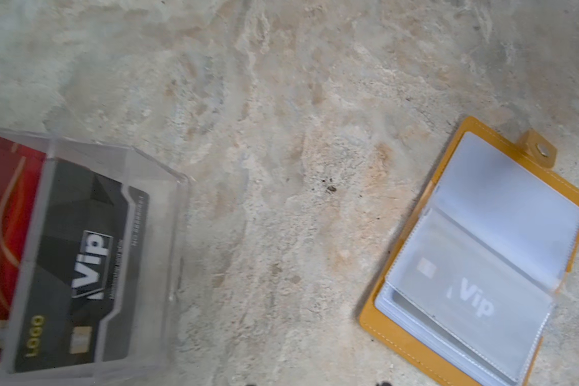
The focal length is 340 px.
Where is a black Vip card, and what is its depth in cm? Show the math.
Location: (78, 315)
Edges: (36, 265), (137, 286)
Size in pixels = √((137 − 36)² + (286 − 265)²) = 103 px
True size ≈ 4.9 cm
Distance from the camera = focal length × true size ÷ size in pixels = 340 × 4.9 ÷ 103 = 16.2 cm
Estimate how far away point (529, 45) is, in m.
0.275
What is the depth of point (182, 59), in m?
0.237
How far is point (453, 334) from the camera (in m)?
0.201
